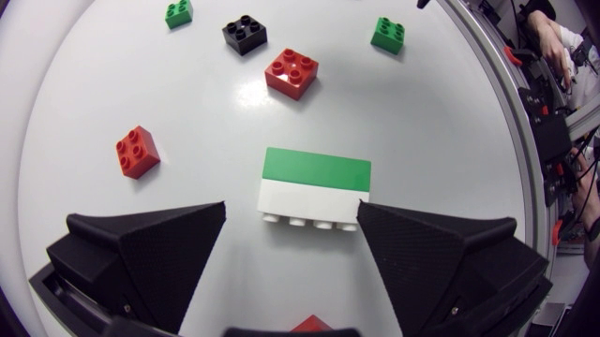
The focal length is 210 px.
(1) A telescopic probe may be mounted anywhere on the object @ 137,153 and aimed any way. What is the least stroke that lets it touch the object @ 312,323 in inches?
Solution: 6.4
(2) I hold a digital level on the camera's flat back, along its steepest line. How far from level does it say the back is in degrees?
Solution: 13
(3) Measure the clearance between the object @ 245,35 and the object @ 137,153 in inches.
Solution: 4.2
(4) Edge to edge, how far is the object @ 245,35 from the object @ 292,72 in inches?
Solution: 1.3
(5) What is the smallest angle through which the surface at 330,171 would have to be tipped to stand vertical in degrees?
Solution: 89
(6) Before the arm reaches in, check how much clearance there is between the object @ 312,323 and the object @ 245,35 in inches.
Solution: 8.6
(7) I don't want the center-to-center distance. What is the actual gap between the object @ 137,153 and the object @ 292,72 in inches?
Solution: 4.1
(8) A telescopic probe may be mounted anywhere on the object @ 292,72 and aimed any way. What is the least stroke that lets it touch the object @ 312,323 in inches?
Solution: 6.3
